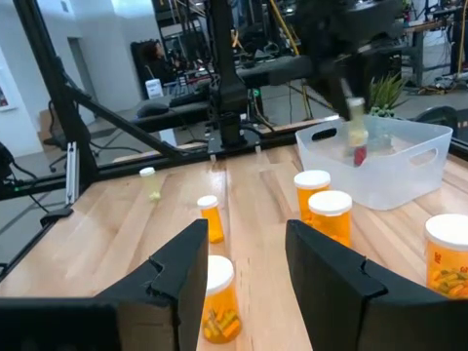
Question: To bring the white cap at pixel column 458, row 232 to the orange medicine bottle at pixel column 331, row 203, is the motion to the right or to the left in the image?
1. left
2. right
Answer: 1

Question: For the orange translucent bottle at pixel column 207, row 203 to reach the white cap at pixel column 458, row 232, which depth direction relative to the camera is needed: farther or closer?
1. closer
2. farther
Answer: 1

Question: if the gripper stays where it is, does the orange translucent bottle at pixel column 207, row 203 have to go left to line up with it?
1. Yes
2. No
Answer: 2

